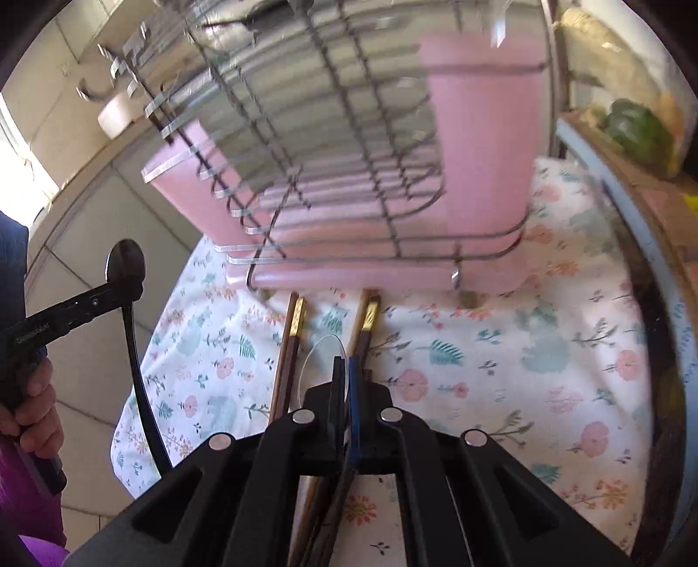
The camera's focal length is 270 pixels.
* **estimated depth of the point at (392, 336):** 18.9 centimetres
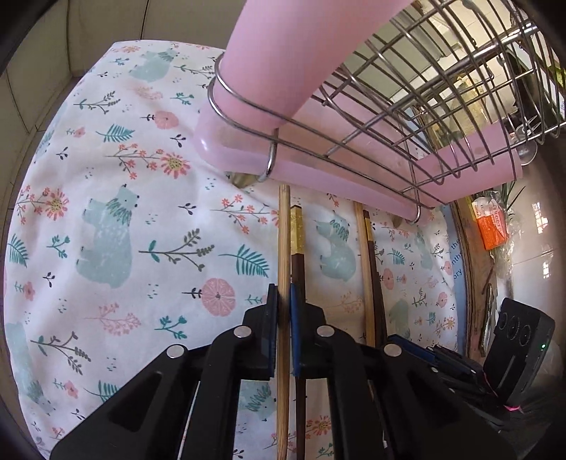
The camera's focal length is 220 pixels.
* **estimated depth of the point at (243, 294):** 13.0 centimetres
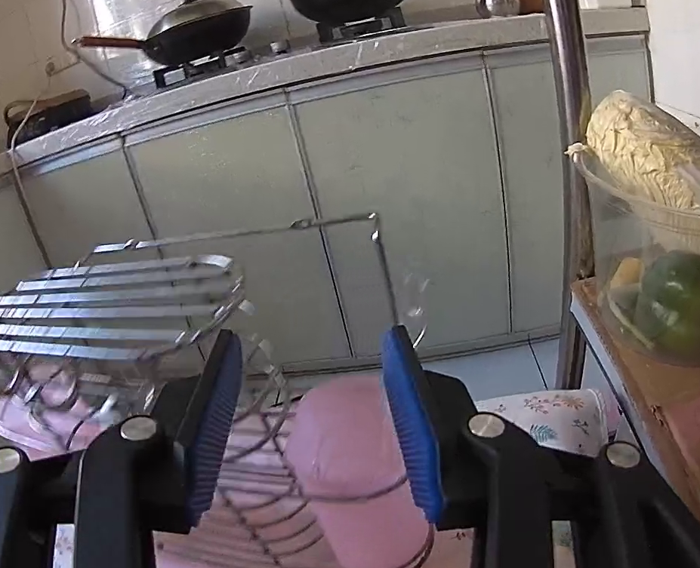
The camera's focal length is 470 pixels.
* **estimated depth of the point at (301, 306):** 109.2 centimetres
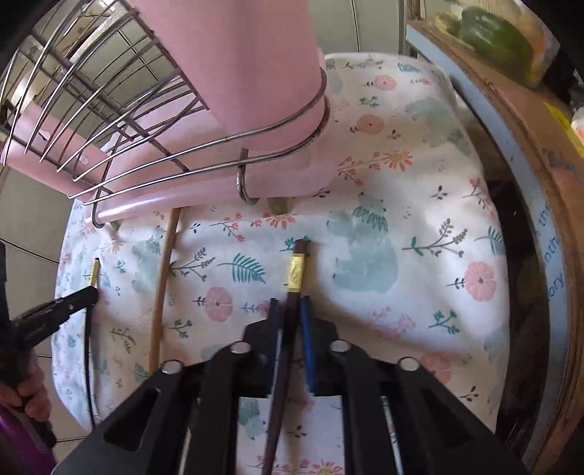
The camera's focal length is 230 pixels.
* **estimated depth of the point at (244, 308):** 13.0 centimetres
